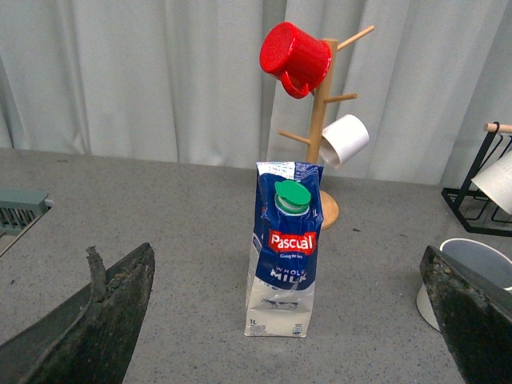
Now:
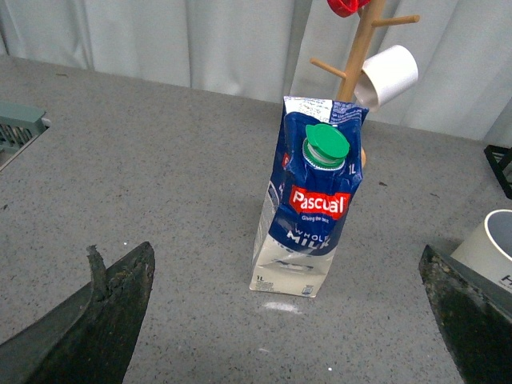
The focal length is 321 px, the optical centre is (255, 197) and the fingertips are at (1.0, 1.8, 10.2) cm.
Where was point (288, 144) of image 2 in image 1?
[263, 198]
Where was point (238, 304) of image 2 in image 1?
[235, 350]
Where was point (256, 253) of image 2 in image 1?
[247, 300]
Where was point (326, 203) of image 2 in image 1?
[299, 242]
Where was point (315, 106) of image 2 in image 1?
[281, 168]
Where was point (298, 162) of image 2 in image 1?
[272, 211]
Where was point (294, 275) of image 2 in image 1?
[283, 314]
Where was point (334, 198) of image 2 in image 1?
[304, 237]
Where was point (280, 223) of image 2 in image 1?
[264, 264]
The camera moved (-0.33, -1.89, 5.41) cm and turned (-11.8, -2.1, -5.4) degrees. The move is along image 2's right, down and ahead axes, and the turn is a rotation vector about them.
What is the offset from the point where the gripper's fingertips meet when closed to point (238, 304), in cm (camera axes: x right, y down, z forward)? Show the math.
Same point in image 1: (235, 350)
Lens distortion: small
Corrected for the turn = (235, 350) rotated by (11.8, 2.1, 5.4) degrees = (238, 273)
Parallax in y = 273 − 304 = -31 px
Pixels from centre = 273 − 197 = 76 px
Depth = (focal length × move down − pixels from centre × move ahead) ÷ parallax = (321 × (-1.89) − 76 × 5.41) ÷ (-31) = (-606.69 − 411.16) ÷ (-31) = -1017.85 ÷ (-31) = 32.8 cm
Right of the camera = (x − centre x) × depth ÷ focal length = (238 − 255) × 32.8 ÷ 321 = -1.7 cm
Down from the camera = (y − centre y) × depth ÷ focal length = (304 − 197) × 32.8 ÷ 321 = 10.9 cm
From the fingertips = (right, down, depth) − fingertips = (-1.7, 10.9, 32.8) − (1.0, 1.8, 10.2) = (-2.7, 9.1, 22.6) cm
If I closed now, would that point be between the fingertips? no
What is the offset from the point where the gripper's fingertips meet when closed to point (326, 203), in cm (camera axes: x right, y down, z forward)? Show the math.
Same point in image 1: (299, 242)
Lens distortion: small
Corrected for the turn = (299, 242) rotated by (11.8, 2.1, 5.4) degrees = (309, 180)
Parallax in y = 180 − 203 = -23 px
Pixels from centre = 180 − 197 = -17 px
Depth = (focal length × move down − pixels from centre × move ahead) ÷ parallax = (321 × (-1.89) − (-17) × 5.41) ÷ (-23) = (-606.69 − (-91.97)) ÷ (-23) = -514.72 ÷ (-23) = 22.4 cm
Right of the camera = (x − centre x) × depth ÷ focal length = (326 − 255) × 22.4 ÷ 321 = 5.0 cm
Down from the camera = (y − centre y) × depth ÷ focal length = (203 − 197) × 22.4 ÷ 321 = 0.4 cm
From the fingertips = (right, down, depth) − fingertips = (5.0, 0.4, 22.4) − (1.0, 1.8, 10.2) = (4.0, -1.4, 12.2) cm
If I closed now, would that point be between the fingertips? no
